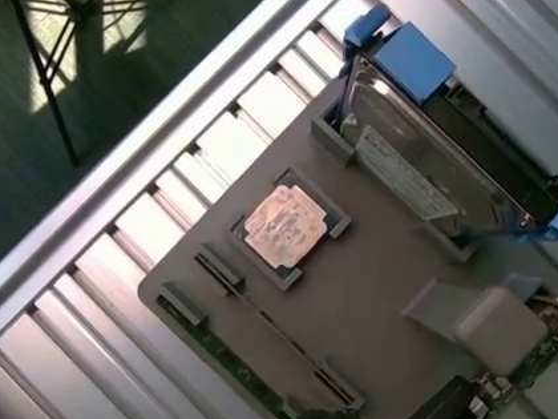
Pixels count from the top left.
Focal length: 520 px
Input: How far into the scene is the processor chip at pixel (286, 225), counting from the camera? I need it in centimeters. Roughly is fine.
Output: The depth is 34 centimeters.
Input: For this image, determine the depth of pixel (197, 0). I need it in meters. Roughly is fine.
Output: It's 1.24 meters away.
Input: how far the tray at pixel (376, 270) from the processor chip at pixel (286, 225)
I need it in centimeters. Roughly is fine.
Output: I get 7 centimeters.
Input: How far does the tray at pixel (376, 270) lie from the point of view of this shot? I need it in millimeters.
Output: 346 millimeters from the camera.
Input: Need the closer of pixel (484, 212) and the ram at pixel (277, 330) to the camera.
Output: Pixel (484, 212) is closest.
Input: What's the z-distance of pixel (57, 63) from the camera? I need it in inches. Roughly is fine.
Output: It's about 49 inches away.
